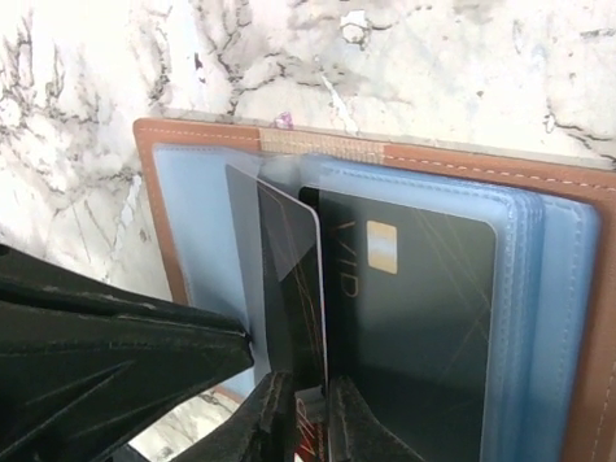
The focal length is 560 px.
Q: Where's the black VIP credit card seen at (410, 258) relative to the claw, left or right? Tell me briefly.
A: Right, I think.
Q: What depth would a depth sensor at the camera report for the black VIP credit card seen at (410, 258)? Report lengths in m. Tell me briefly.
A: 0.119 m.
